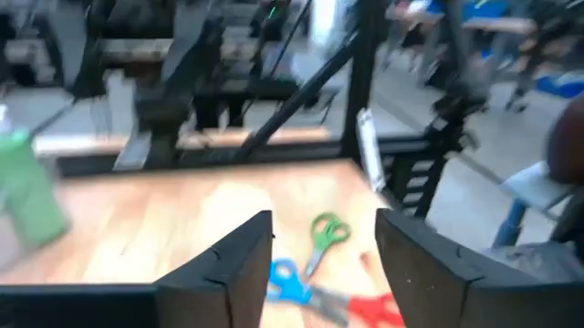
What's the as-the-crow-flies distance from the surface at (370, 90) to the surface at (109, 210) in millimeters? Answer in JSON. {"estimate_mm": 478}
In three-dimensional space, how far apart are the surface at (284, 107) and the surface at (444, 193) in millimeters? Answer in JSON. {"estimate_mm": 1633}
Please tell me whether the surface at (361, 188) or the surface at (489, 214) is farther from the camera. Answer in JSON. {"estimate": "surface at (489, 214)"}
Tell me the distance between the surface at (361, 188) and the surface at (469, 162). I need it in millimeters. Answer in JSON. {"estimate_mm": 2065}
